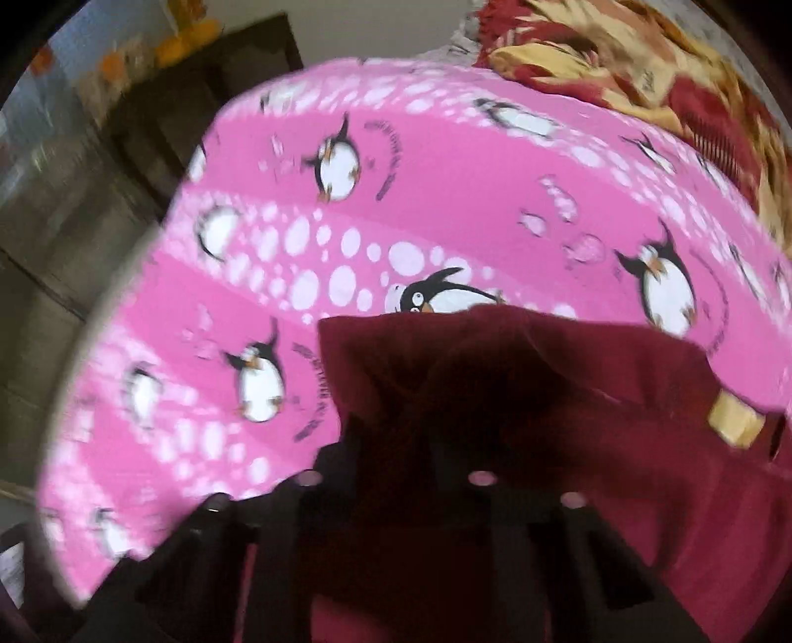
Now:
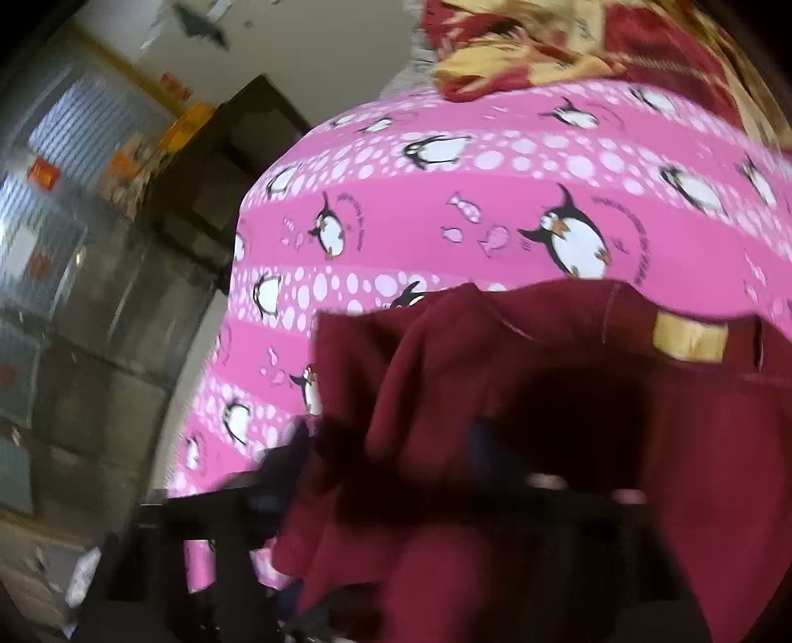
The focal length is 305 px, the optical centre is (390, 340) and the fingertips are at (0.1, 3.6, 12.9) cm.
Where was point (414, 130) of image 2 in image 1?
[484, 88]
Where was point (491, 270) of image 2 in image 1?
[566, 287]
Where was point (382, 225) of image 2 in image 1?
[428, 177]
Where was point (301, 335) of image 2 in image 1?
[251, 297]
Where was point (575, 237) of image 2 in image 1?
[669, 283]
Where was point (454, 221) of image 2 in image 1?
[539, 208]
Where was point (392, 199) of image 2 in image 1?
[454, 149]
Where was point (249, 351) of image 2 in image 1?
[173, 303]
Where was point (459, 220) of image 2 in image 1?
[545, 209]
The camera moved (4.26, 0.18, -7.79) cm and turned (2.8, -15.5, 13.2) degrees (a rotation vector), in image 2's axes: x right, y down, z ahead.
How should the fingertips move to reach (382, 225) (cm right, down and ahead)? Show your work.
Same point in image 1: (428, 177)
Lens distortion: large, but it mostly cancels out here
Without the rotation = (428, 177) rotated by (-2.8, 15.5, -13.2) degrees = (475, 173)
Shift in x = 475 - 382 = 93 px
Pixels from centre = 475 - 390 = 85 px
Depth = (focal length · move right - pixels from centre · move ahead) / shift = (305 · 4.26 - 85 · (-7.79)) / 93 = (1299.3 - (-662.15)) / 93 = 1961.45 / 93 = 21.1 cm
Right of the camera ≈ -0.6 cm
Down from the camera ≈ -8.4 cm
Offset = (right, down, depth) - fingertips = (-0.6, -8.4, 21.1) - (0.1, 3.6, 12.9) = (-0.7, -12.0, 8.2) cm
Would closing now pinch that exact spot? no
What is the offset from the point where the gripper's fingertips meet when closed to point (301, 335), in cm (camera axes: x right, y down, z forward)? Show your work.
Same point in image 1: (251, 297)
Lens distortion: too large to triangulate
Depth by eye ≈ 27.9 cm
Right of the camera ≈ -8.4 cm
Down from the camera ≈ -0.5 cm
Offset = (right, down, depth) - fingertips = (-8.4, -0.5, 27.9) - (0.1, 3.6, 12.9) = (-8.5, -4.1, 15.0) cm
Would closing now pinch that exact spot? no
